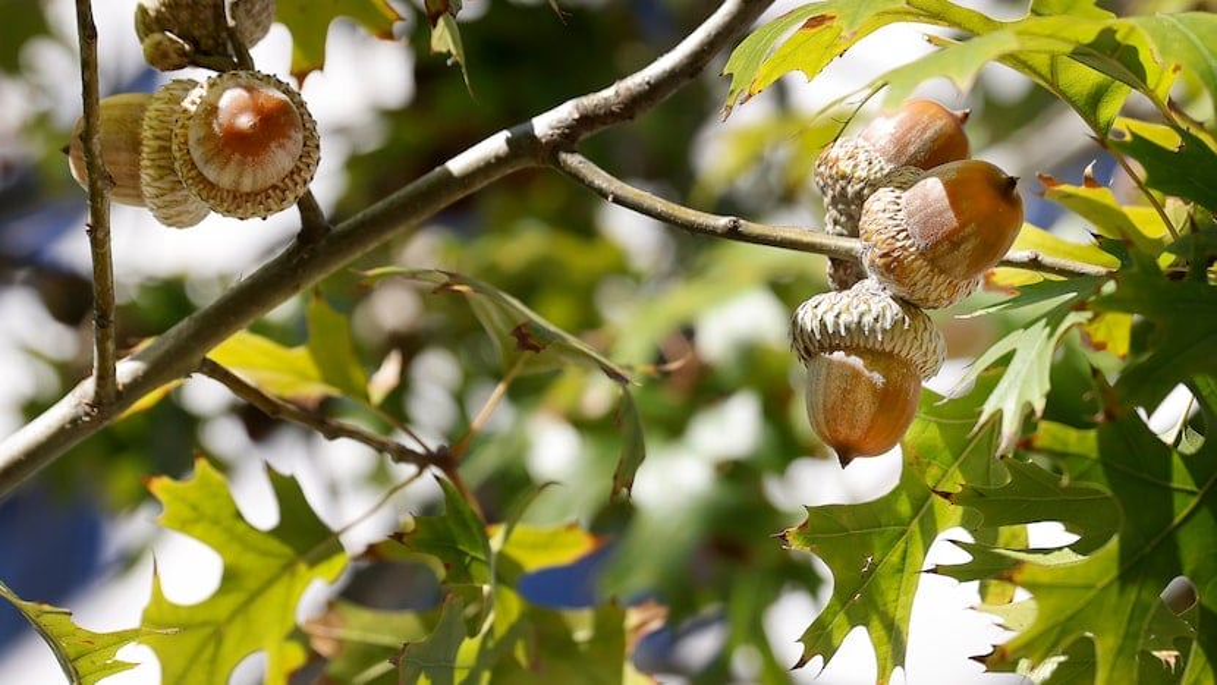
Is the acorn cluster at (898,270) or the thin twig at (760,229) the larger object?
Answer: thin twig
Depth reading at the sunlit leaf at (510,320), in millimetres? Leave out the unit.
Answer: 321
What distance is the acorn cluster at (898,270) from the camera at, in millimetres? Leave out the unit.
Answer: 269
